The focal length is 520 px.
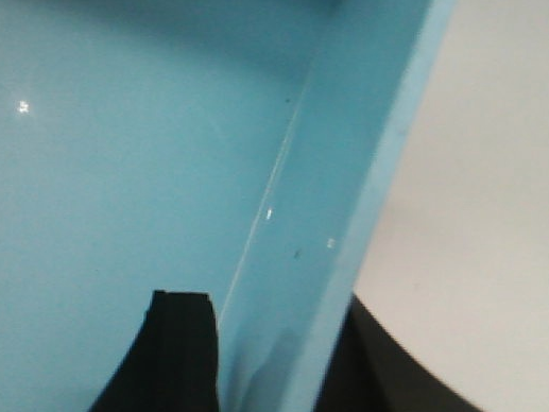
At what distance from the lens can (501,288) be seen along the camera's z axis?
22.7 centimetres

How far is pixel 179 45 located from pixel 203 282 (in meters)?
0.088

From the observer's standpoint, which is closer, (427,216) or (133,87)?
(133,87)

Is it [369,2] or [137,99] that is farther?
[137,99]

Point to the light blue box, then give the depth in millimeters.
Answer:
(79, 158), 184 millimeters

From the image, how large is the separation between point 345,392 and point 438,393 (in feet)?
0.043

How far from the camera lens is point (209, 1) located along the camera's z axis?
0.189 metres

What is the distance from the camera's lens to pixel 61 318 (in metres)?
0.183

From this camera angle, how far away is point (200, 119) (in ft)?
0.624

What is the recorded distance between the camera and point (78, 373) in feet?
0.590

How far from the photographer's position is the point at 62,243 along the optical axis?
0.183 m

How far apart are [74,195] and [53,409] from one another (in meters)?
0.071

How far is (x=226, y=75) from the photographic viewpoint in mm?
193

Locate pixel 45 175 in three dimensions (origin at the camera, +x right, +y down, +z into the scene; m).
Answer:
(-0.081, -0.011, 0.183)

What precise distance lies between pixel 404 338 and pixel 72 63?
0.166 m

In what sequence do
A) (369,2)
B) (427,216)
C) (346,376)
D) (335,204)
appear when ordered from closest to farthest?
(346,376)
(335,204)
(369,2)
(427,216)

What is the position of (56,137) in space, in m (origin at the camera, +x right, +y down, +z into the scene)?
(-0.078, -0.024, 0.185)

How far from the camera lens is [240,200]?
18.9 cm
